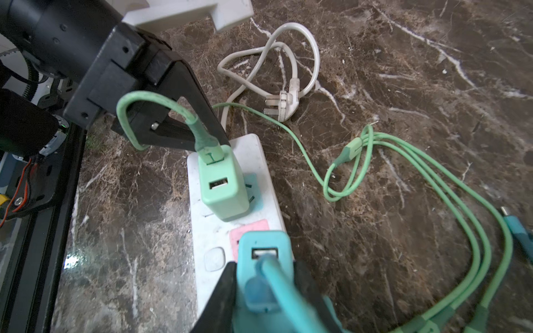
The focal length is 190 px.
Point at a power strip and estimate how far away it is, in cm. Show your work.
Position in the image: (217, 235)
Opposite edges: (192, 227), (282, 221)
Size in the image = √((282 − 192)² + (227 − 221)²) = 90 px
Real size ≈ 7.8 cm
Depth = focal length × real size ÷ size in the image = 190 × 7.8 ÷ 90 = 16.5 cm
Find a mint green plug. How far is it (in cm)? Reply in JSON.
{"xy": [223, 188], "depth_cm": 12.5}
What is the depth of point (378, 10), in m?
0.298
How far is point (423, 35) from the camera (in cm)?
26.2
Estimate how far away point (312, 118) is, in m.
0.229
